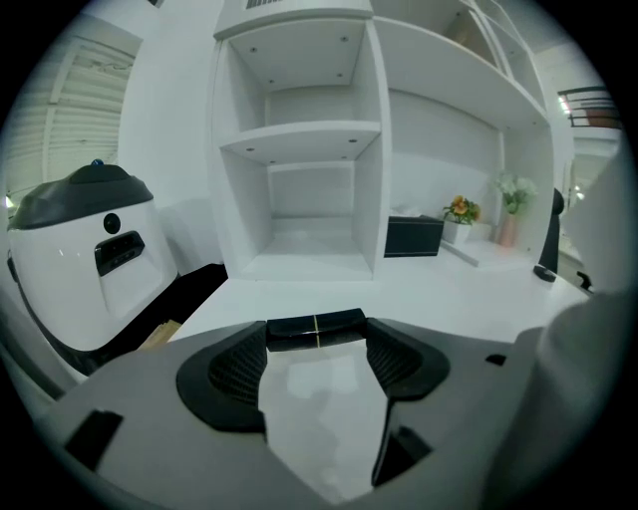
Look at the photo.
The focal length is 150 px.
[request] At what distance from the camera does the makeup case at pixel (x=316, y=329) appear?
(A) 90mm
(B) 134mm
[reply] (A) 90mm
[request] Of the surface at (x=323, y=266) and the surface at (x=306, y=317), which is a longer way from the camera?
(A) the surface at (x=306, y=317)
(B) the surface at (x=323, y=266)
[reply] (B) the surface at (x=323, y=266)
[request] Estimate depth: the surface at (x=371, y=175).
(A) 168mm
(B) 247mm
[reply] (B) 247mm
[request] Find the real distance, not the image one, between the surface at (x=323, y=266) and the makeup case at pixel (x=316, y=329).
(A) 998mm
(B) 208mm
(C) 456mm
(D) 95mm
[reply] (B) 208mm
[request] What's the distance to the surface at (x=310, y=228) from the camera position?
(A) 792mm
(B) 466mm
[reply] (B) 466mm
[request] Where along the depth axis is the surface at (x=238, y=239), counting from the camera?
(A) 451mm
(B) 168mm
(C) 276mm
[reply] (C) 276mm
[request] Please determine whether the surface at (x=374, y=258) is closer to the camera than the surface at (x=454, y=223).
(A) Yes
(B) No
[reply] (A) Yes
